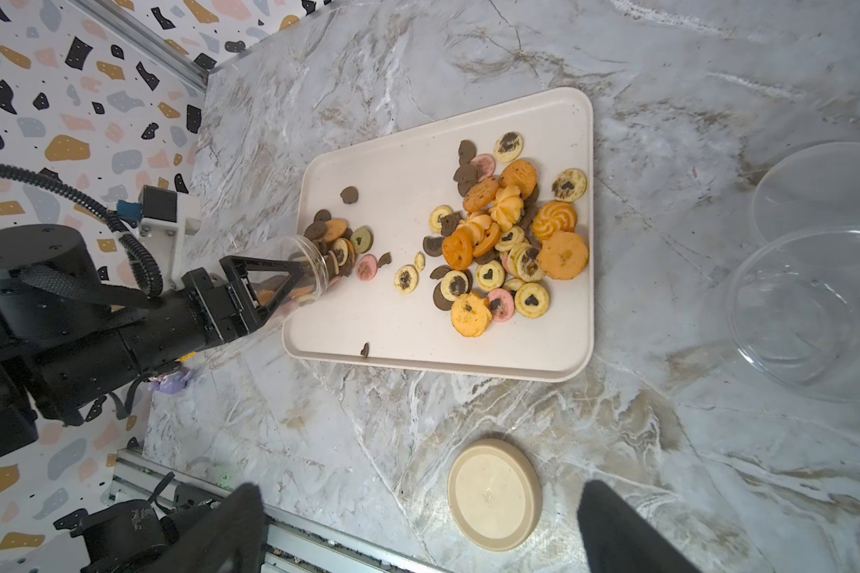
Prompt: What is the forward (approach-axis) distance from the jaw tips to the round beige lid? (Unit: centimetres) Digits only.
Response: 14.3

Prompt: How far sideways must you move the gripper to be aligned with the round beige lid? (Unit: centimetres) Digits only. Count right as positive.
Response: 6.1

